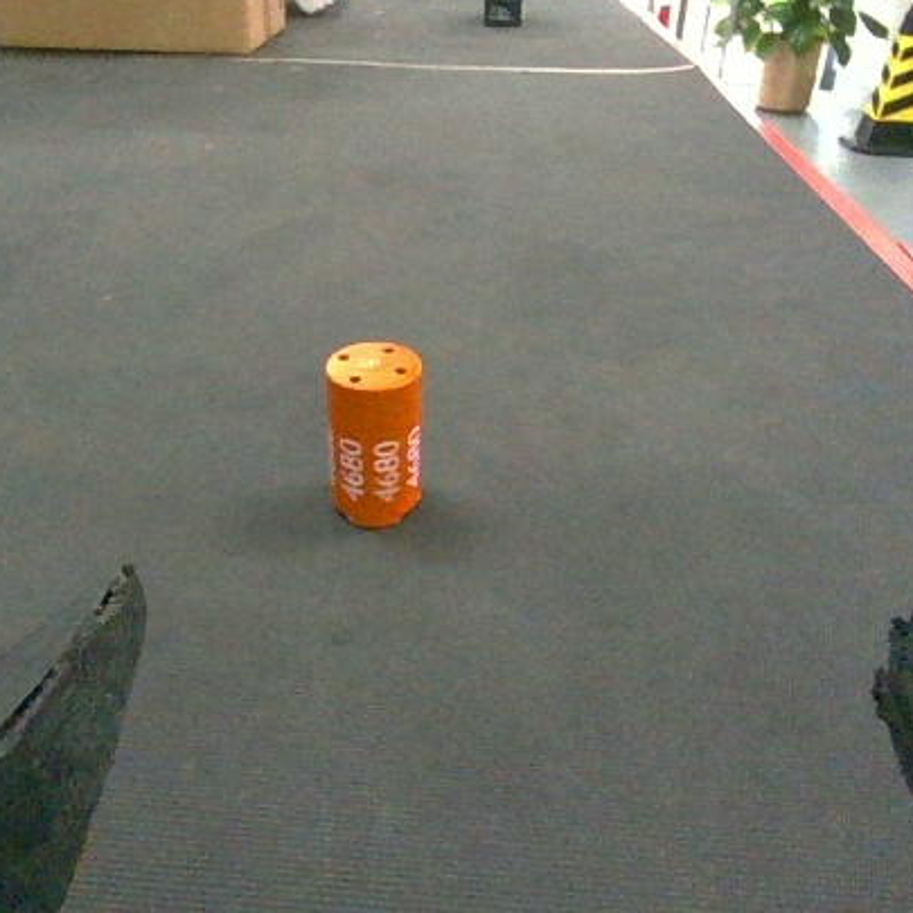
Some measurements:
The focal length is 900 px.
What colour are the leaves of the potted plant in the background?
The leaves of the plant are green.
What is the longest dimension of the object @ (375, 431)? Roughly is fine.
89 millimetres
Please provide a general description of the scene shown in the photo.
An upright object with printed numbers stands on a dark, flat surface between two dark gripper fingers at the lower edges of the view. In the background there are a cardboard box, a thin pale line across the surface and a small dark object. At the upper right, beyond a red edge, are a leafy plant in a pot and an object with diagonal stripes.
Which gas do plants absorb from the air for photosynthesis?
Plants absorb carbon dioxide from the air for photosynthesis.
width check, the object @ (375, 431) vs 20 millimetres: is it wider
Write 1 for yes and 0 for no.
1
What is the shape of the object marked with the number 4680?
An upright cylinder.
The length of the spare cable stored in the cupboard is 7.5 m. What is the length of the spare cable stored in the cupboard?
The spare cable stored in the cupboard is 7.5 m long.
